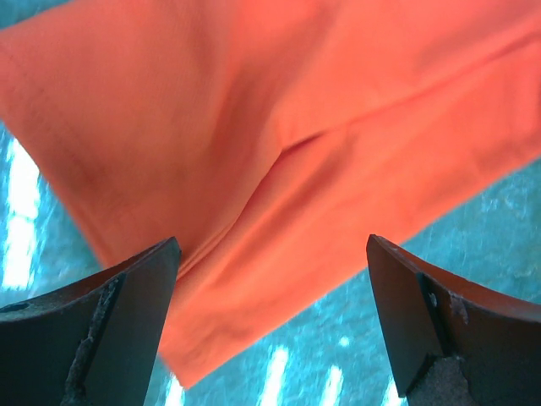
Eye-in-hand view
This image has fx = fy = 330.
jaw tip to the orange cloth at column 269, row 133 distance ... 0.061m
